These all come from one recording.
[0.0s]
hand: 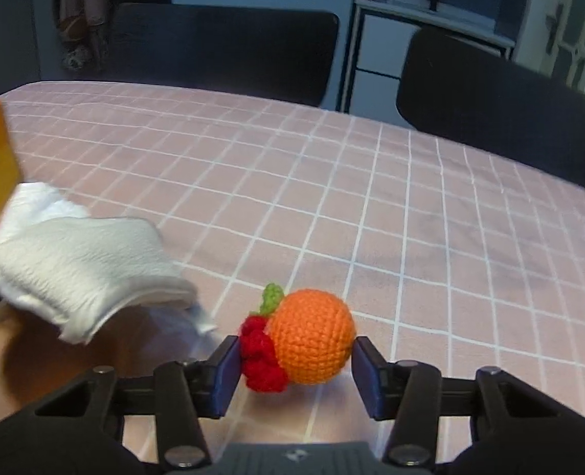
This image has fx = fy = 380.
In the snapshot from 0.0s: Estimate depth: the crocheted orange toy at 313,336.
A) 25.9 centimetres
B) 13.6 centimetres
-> B) 13.6 centimetres
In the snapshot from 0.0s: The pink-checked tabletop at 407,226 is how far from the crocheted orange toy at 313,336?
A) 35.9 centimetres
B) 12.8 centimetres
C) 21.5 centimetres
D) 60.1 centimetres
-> C) 21.5 centimetres
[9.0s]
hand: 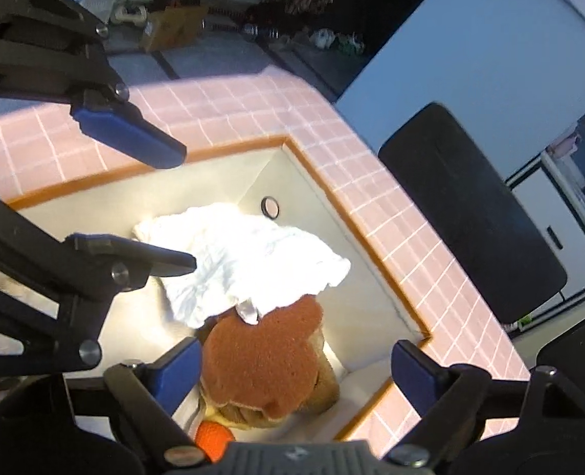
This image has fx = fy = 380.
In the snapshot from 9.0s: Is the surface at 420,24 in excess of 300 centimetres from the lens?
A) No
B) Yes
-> A) No
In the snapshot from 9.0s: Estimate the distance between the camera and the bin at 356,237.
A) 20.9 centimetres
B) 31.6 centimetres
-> B) 31.6 centimetres
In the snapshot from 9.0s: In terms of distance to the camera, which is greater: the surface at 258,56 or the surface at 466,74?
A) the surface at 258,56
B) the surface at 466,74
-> A) the surface at 258,56
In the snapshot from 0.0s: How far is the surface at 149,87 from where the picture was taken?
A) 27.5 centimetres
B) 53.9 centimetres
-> B) 53.9 centimetres
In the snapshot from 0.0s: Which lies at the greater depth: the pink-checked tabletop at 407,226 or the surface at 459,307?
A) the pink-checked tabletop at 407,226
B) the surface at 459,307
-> A) the pink-checked tabletop at 407,226
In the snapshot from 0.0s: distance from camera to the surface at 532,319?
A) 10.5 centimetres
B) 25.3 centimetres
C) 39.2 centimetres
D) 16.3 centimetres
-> B) 25.3 centimetres
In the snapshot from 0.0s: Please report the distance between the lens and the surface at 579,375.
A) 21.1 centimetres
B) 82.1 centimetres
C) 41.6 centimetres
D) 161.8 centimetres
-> A) 21.1 centimetres
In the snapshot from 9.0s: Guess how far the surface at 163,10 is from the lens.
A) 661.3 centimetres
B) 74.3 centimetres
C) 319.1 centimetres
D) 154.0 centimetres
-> D) 154.0 centimetres
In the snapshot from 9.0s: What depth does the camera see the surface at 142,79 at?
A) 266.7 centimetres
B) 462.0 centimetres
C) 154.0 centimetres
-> C) 154.0 centimetres
